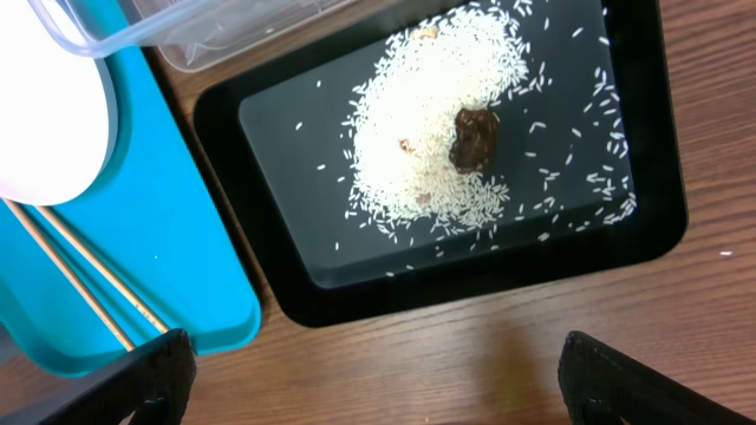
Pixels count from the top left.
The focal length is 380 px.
<question>Along the approach direction, how far must the gripper still advance to reach the black tray at 321,296? Measure in cm.</question>
<answer>19.1 centimetres</answer>
<question>What left-right shift would put the TCP in line with the black tray at 321,296? Measure in cm.</question>
<answer>4.6 centimetres to the left</answer>
